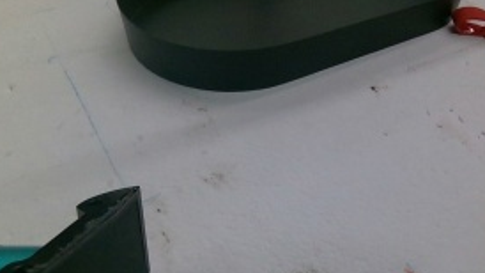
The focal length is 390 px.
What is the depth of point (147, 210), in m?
0.19
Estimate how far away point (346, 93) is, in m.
0.27
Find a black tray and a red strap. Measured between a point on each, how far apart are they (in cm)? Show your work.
Black tray: pixel (230, 31), depth ≈ 30.3 cm
Red strap: pixel (478, 22), depth ≈ 32.2 cm
Gap across the image ≈ 20.7 cm
Depth gap = 32.2 - 30.3 = 1.9 cm
Straight-line distance = √(gap across the image² + depth gap²) = √(20.7² + 1.9²) = 20.8 cm
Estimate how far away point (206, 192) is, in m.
0.20
